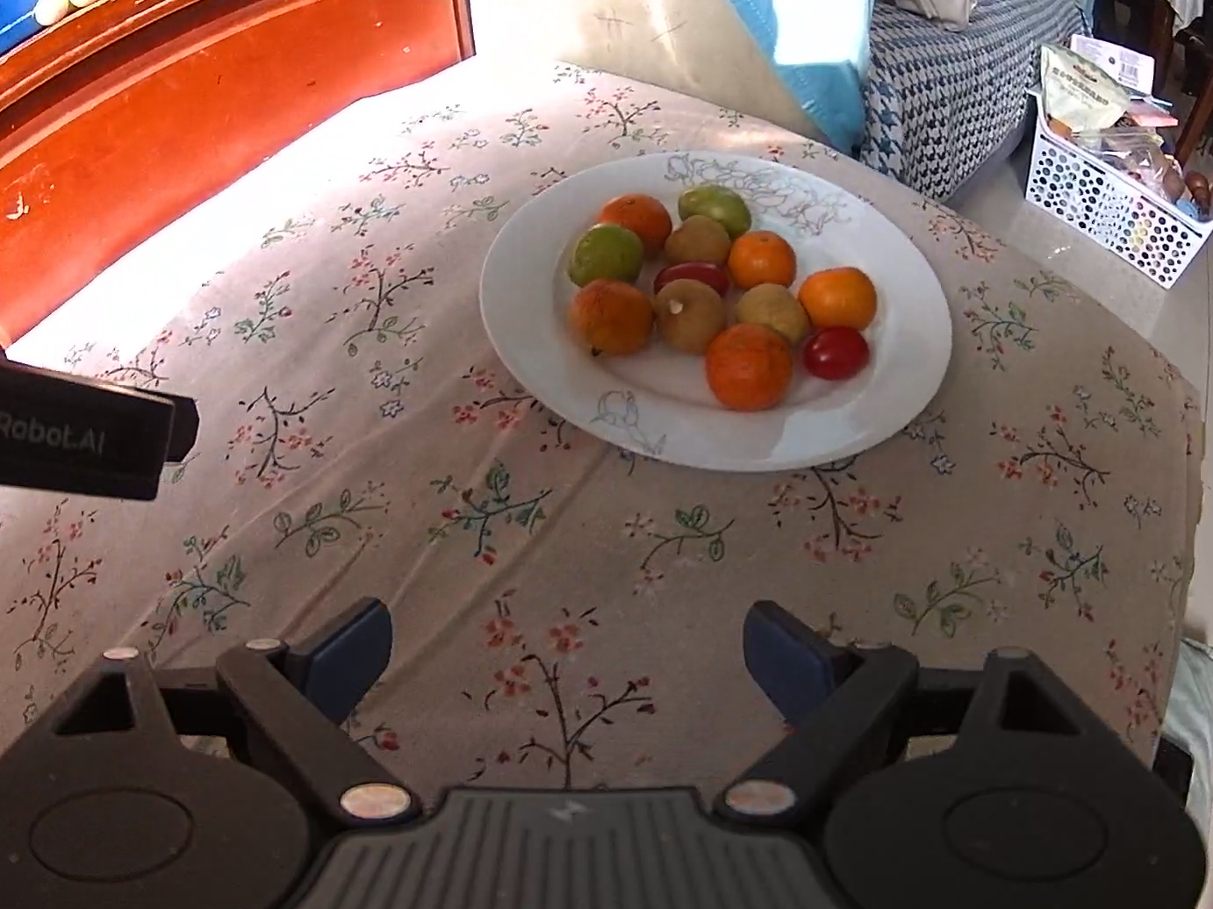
Query: Quick one: is the kiwi at column 690, row 311 under 4cm wide?
A) No
B) Yes
Result: B)
Query: Tell me the distance between the white basket at column 1085, row 192 and the kiwi at column 690, row 311.
A) 171.7cm
B) 109.9cm
C) 268.3cm
D) 419.2cm
Result: B)
Query: dist the white plate at column 651, row 402 to the green fruit at column 607, row 252?
A) 6.6cm
B) 11.5cm
Result: A)
